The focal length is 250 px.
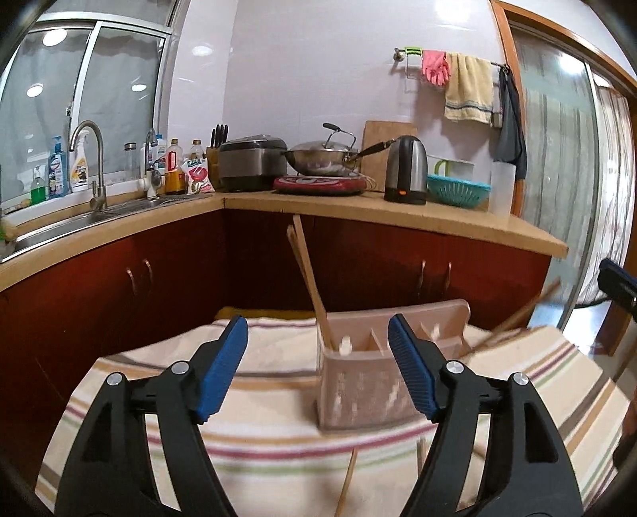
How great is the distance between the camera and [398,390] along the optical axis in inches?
8.43

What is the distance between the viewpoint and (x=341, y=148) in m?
0.81

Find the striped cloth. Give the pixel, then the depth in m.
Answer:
[258,440], 0.223 m

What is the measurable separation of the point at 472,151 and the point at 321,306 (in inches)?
43.94

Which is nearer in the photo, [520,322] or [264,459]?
[264,459]

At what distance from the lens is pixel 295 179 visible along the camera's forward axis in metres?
0.84

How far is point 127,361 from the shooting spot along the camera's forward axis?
0.30 m

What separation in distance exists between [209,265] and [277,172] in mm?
471

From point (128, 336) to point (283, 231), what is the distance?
1.867 feet

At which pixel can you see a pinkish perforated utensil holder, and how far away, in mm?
(366, 381), 201 mm

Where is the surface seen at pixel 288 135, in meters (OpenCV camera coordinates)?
(-0.171, -0.674, 1.231)

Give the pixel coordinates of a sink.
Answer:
[71,223]

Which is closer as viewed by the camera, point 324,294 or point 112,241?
point 112,241

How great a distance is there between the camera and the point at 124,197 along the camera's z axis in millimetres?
849

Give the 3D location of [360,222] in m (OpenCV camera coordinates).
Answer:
(0.109, -0.094, 0.651)

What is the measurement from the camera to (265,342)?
41.9cm

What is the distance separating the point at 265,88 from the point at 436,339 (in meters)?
1.51

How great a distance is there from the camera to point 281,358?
381 millimetres

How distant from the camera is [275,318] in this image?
0.50 m
